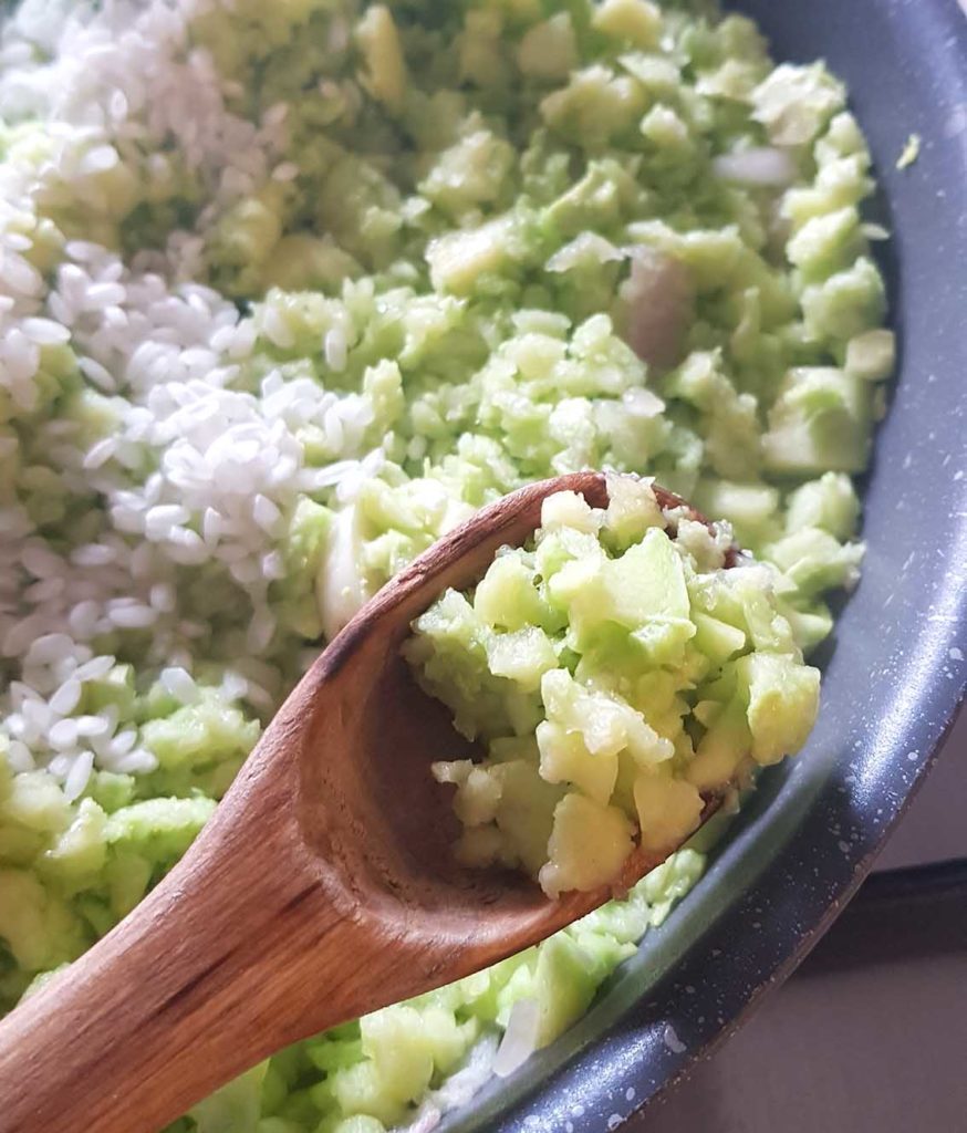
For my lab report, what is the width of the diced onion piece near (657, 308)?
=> To grasp the diced onion piece near (657, 308), the gripper must open about 0.9 centimetres.
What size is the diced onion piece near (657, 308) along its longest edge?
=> Measured end to end, the diced onion piece near (657, 308) is approximately 1.7 centimetres.
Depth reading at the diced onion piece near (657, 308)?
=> The estimated depth of the diced onion piece near (657, 308) from the camera is 24.8 centimetres.
